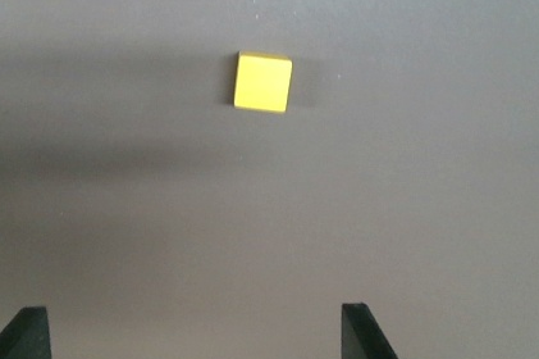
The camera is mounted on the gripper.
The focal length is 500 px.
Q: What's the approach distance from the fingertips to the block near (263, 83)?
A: 0.317 m along the approach axis.
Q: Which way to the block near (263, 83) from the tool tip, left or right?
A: right
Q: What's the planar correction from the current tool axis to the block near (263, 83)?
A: It's 0.047 m to the right and 0.070 m up.
